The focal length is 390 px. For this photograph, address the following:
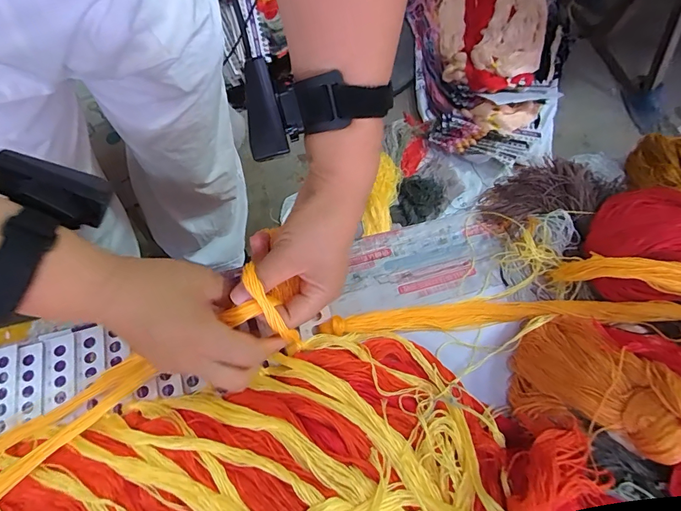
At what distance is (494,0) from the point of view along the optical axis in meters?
1.170

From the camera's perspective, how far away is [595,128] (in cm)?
112.1

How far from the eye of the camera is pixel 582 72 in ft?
3.819

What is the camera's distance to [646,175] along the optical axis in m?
0.382

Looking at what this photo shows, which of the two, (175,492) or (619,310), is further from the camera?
(619,310)

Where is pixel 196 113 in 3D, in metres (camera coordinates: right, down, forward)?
(-0.181, -0.178, 0.488)

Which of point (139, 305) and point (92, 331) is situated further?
point (92, 331)

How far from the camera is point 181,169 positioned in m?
0.555

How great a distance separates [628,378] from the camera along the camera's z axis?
0.282m

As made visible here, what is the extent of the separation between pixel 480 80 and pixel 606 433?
3.169 feet

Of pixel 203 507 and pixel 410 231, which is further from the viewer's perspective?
pixel 410 231

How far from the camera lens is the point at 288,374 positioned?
32.2cm

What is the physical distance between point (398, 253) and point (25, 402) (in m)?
0.360

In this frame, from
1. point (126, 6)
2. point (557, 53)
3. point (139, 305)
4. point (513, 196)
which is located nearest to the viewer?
point (139, 305)

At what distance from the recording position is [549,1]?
3.912ft

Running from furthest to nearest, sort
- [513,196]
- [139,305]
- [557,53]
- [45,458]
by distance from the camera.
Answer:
[557,53]
[513,196]
[45,458]
[139,305]

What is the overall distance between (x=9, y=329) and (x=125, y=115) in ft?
0.886

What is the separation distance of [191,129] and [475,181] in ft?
2.629

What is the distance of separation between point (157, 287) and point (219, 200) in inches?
18.45

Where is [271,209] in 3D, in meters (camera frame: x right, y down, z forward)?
(-0.192, -0.126, 1.084)

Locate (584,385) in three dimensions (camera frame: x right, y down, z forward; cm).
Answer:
(17.5, 9.4, 29.2)

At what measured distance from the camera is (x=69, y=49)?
331mm

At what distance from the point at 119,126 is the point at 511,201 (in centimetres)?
48.5
